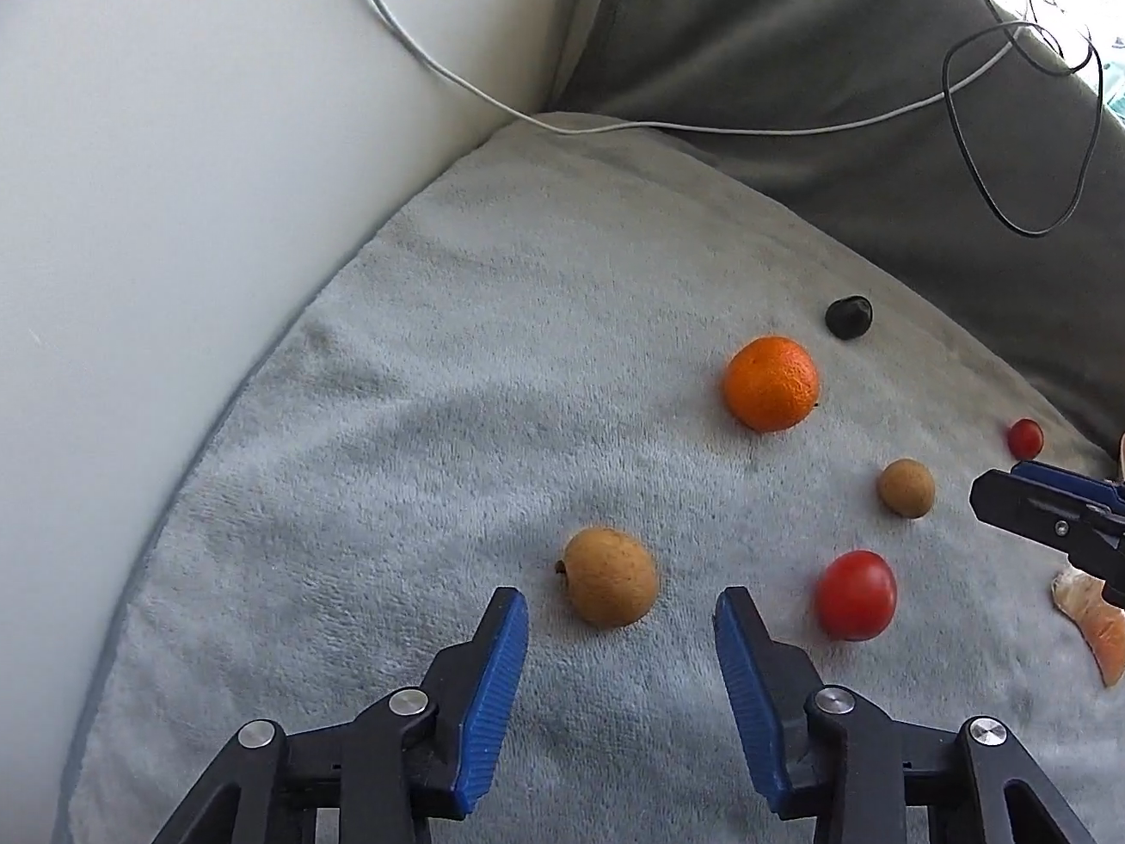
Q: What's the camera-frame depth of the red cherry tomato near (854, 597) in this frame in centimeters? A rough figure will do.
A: Approx. 16 centimetres
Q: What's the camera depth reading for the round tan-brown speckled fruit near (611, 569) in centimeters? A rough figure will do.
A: Approx. 14 centimetres
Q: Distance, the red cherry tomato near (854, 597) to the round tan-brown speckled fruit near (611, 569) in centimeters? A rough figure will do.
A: Approx. 9 centimetres
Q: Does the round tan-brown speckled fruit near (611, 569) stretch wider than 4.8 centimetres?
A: No
